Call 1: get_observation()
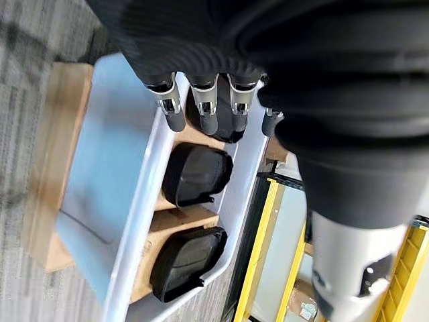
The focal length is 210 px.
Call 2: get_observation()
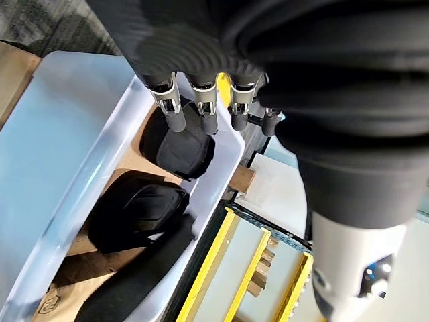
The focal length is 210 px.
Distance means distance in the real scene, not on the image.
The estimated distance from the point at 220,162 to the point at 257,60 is 47.7 centimetres.
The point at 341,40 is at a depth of 4.2 centimetres.
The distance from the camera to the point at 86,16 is 46.1 centimetres.
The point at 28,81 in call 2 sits 31.6 centimetres from the camera.
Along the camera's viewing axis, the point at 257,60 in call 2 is 6.0 centimetres out.
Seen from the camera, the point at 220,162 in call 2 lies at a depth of 53.7 centimetres.
